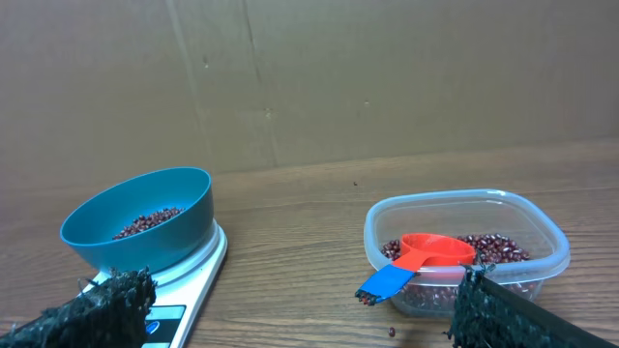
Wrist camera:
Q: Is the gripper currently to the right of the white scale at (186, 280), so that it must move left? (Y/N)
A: Y
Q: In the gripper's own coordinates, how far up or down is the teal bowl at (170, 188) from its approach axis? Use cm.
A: 13.4 cm down
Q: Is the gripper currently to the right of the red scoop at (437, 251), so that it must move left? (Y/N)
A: N
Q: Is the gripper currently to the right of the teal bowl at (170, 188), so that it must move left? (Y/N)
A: Y
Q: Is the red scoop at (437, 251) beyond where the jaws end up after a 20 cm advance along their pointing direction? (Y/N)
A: N
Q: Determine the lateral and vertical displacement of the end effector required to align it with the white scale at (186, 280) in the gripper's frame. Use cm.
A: 13.6 cm left, 18.3 cm down
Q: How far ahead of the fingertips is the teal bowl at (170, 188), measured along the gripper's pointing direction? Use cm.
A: 32.4 cm
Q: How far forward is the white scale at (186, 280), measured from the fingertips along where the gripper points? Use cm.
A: 19.3 cm
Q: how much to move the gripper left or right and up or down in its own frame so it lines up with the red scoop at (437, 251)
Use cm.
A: 11.8 cm right, 11.3 cm down
